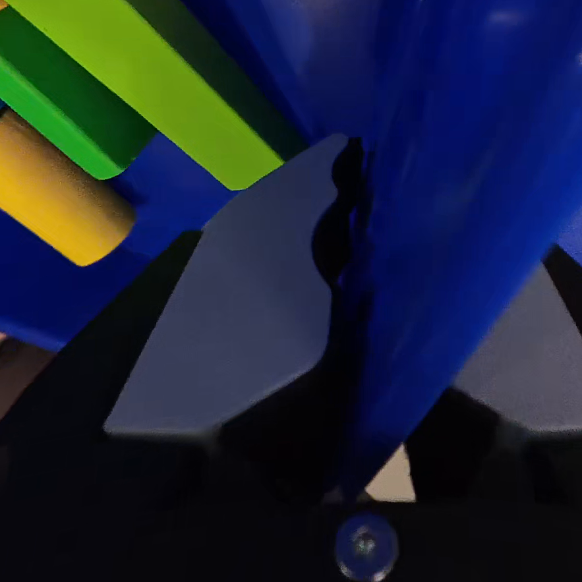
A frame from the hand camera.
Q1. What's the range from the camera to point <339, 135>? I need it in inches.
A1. 4.8 inches

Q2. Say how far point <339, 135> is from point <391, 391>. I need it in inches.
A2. 2.9 inches

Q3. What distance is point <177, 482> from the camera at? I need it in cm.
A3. 6.9 centimeters

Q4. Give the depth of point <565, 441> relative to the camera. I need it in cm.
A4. 6.4 centimeters

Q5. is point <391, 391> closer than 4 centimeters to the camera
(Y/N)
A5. N

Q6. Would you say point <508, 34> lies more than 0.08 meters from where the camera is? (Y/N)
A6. N

